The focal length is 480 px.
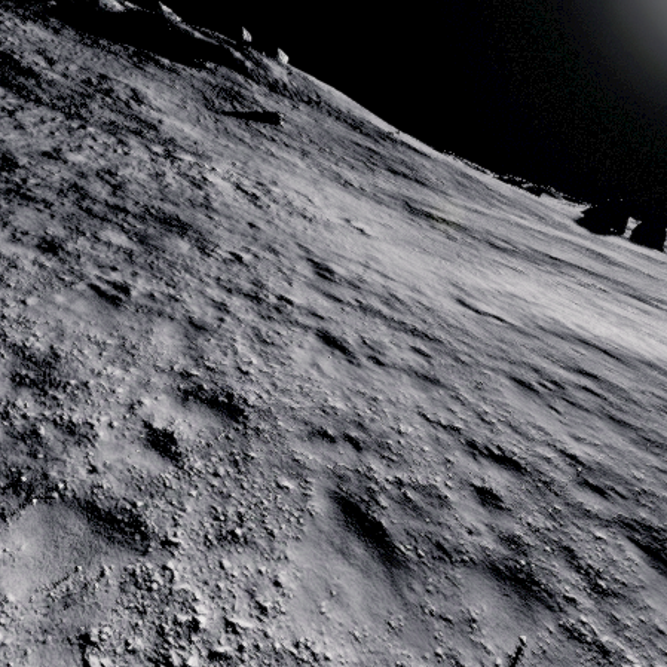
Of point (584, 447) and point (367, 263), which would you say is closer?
point (584, 447)

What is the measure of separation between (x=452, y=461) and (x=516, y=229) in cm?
3560

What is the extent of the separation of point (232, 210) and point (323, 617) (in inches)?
573

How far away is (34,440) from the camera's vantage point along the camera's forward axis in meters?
5.08

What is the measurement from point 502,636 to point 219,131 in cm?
3414

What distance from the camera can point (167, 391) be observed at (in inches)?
251

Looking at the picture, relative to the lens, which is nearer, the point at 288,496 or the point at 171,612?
the point at 171,612

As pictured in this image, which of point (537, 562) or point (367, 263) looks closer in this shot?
point (537, 562)

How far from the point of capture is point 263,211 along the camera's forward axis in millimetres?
17954

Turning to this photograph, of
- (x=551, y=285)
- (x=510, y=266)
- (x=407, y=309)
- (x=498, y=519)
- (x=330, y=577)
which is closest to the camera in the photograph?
(x=330, y=577)

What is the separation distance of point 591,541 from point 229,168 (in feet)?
72.9

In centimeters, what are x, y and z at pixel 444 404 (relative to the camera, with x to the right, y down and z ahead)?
(192, 118, 813)

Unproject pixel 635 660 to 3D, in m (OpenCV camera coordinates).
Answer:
(2.94, 3.15, 4.75)

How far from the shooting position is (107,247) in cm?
1042

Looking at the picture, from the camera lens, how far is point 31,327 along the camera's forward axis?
6.86 metres

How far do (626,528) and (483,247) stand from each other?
70.8 ft

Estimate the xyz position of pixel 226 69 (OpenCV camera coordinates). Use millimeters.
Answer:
(-12668, -31675, 54958)

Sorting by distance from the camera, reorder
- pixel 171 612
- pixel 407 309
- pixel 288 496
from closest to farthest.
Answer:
pixel 171 612, pixel 288 496, pixel 407 309

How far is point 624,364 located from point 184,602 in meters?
13.2

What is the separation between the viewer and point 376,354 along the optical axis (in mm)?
9229

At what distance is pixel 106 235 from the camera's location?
435 inches

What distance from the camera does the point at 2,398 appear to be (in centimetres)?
548

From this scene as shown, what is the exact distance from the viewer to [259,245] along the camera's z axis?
13.7 m
